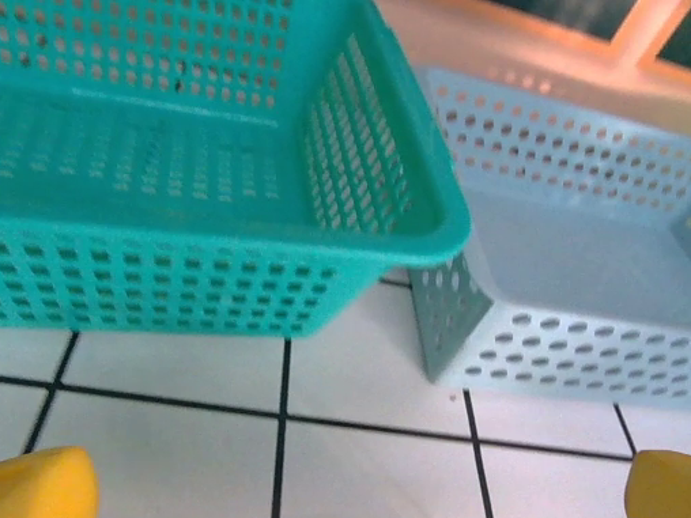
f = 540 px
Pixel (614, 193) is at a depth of 447 mm.
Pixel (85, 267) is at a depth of 196 mm.
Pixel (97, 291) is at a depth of 213 mm.
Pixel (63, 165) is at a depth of 318 mm.
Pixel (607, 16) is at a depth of 418 mm.
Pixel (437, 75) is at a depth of 365 mm.
